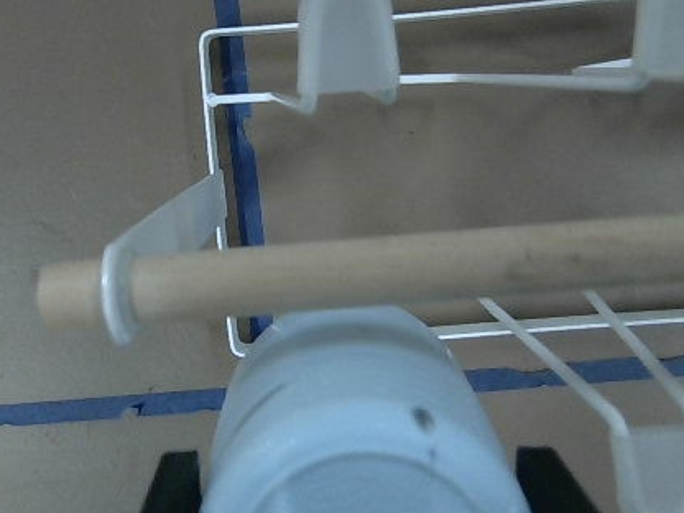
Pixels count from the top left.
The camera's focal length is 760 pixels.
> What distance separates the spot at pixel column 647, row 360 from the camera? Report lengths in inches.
13.0 in
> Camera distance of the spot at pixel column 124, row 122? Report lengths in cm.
30.9 cm
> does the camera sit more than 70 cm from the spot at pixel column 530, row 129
nope
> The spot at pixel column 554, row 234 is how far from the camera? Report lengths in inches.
5.7 in
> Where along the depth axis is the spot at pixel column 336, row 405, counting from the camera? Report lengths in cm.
13.3 cm
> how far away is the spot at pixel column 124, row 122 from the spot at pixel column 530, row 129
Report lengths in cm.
16.6 cm
